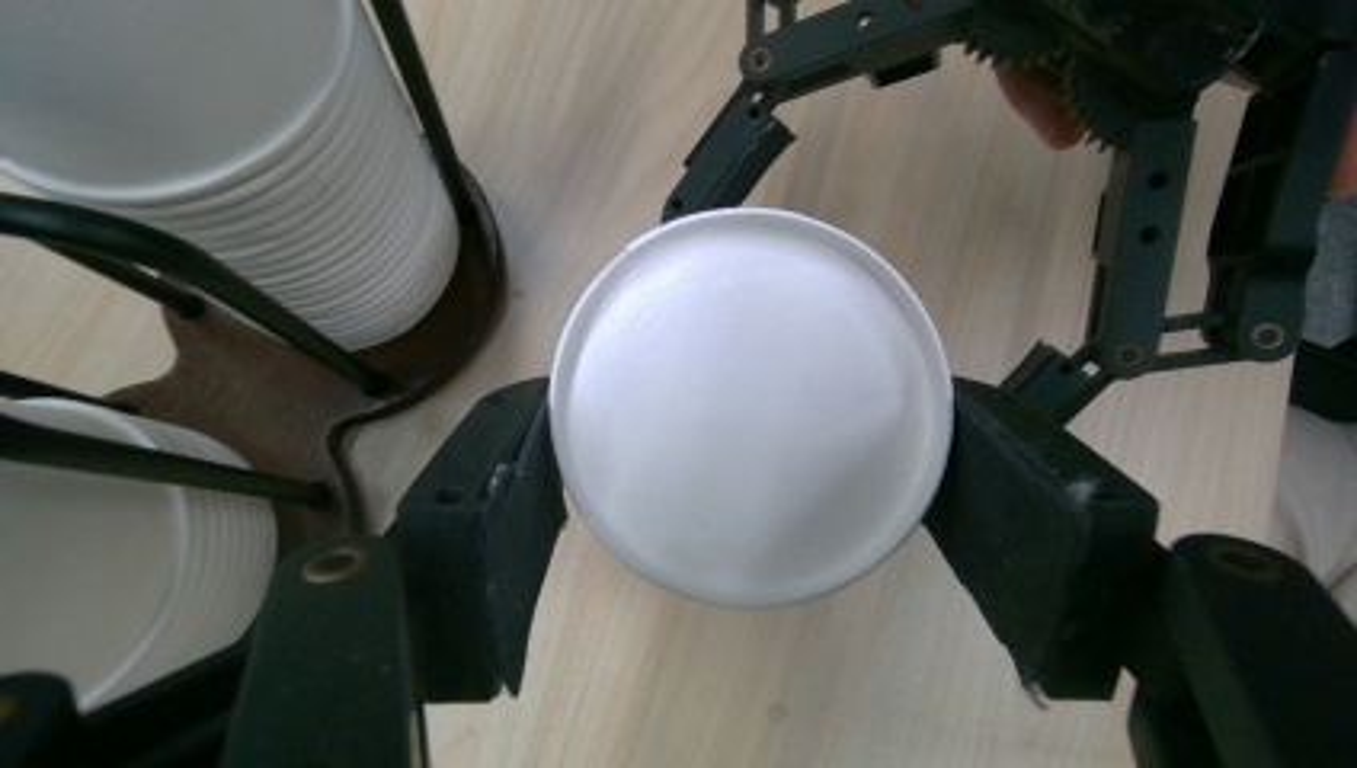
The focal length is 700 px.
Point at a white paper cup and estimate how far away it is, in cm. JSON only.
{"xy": [750, 382], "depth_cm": 9.0}
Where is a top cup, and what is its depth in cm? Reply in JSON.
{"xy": [107, 142], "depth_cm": 11.4}
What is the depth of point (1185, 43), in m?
0.122
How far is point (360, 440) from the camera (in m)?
0.225
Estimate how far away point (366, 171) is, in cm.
15.6
